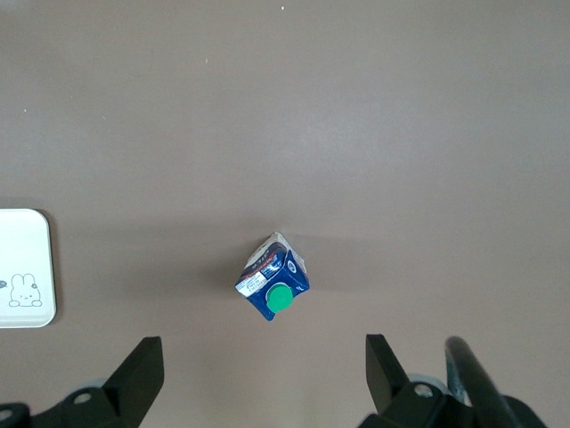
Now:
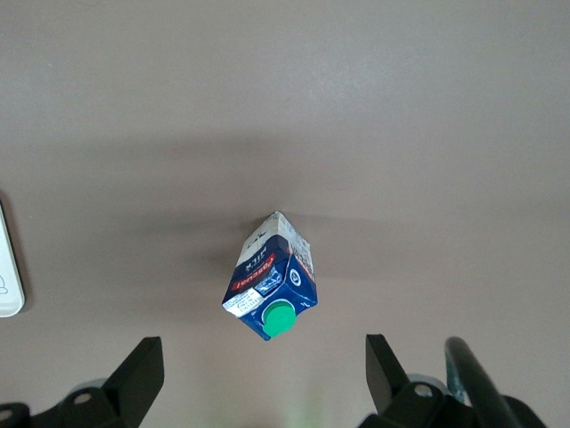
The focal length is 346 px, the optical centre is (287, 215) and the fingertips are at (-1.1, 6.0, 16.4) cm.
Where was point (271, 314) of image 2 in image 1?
[273, 293]
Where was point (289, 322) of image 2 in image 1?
[287, 300]
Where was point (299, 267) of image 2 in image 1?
[295, 261]
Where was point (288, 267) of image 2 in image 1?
[286, 258]
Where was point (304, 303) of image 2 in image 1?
[299, 287]
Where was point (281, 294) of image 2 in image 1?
[281, 278]
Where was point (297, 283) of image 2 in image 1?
[293, 271]
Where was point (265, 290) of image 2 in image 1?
[269, 273]
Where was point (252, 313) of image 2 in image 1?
[258, 293]
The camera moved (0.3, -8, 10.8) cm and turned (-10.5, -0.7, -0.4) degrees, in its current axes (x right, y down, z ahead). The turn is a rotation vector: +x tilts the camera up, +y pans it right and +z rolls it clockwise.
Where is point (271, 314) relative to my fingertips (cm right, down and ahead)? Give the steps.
Same point in image 1: (273, 293)
Lens distortion: small
Without the rotation = (273, 293) rotated by (10.5, 0.7, 0.4) degrees = (277, 228)
Parallax in y = 228 − 314 = -86 px
Pixels from centre = 228 − 215 = 13 px
Depth = (focal length × move down − pixels from centre × move ahead) / parallax = (346 × (-8) − 13 × 10.8) / (-86) = (-2768 − 140.4) / (-86) = -2908.4 / (-86) = 33.8 cm
Right of the camera = (x − centre x) × depth / focal length = (271 − 287) × 33.8 / 346 = -1.6 cm
Down from the camera = (y − centre y) × depth / focal length = (314 − 215) × 33.8 / 346 = 9.7 cm
From the fingertips = (right, down, depth) − fingertips = (-1.6, 9.7, 33.8) − (-1.1, 6.0, 16.4) = (-0.5, 3.7, 17.4) cm
Between the fingers? no
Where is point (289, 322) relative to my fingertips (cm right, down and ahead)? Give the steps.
Same point in image 1: (287, 300)
Lens distortion: small
Without the rotation = (287, 300) rotated by (10.5, 0.7, 0.4) degrees = (291, 235)
Parallax in y = 235 − 322 = -87 px
Pixels from centre = 235 − 215 = 20 px
Depth = (focal length × move down − pixels from centre × move ahead) / parallax = (346 × (-8) − 20 × 10.8) / (-87) = (-2768 − 216) / (-87) = -2984 / (-87) = 34.3 cm
Right of the camera = (x − centre x) × depth / focal length = (289 − 287) × 34.3 / 346 = 0.2 cm
Down from the camera = (y − centre y) × depth / focal length = (322 − 215) × 34.3 / 346 = 10.6 cm
From the fingertips = (right, down, depth) − fingertips = (0.2, 10.6, 34.3) − (-1.1, 6.0, 16.4) = (1.3, 4.6, 17.9) cm
Between the fingers? no
